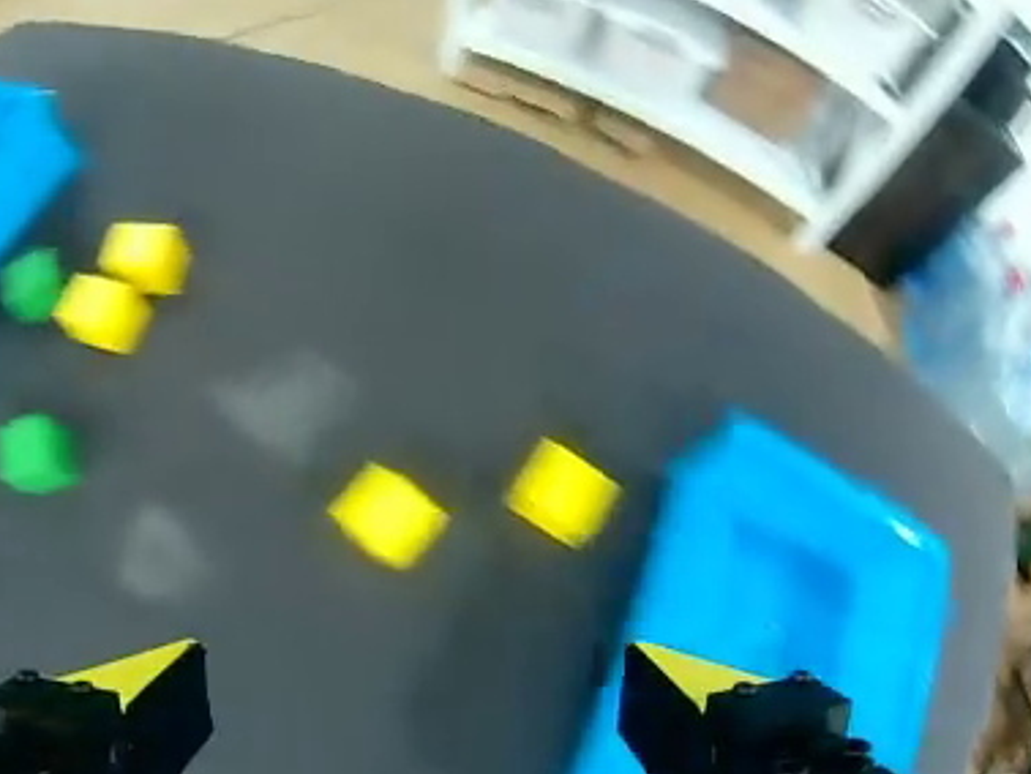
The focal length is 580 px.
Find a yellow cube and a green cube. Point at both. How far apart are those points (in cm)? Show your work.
Yellow cube: at (383, 511), depth ~ 24.6 cm
Green cube: at (31, 448), depth ~ 23.8 cm
Difference across the image ~ 18.3 cm
Depth difference = 24.6 - 23.8 = 0.8 cm
Distance = sqrt(difference across the image**2 + depth difference**2) = sqrt(18.3**2 + 0.8**2) = 18.3 cm
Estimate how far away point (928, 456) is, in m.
0.314
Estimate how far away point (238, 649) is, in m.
0.249
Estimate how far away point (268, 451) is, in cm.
27.9
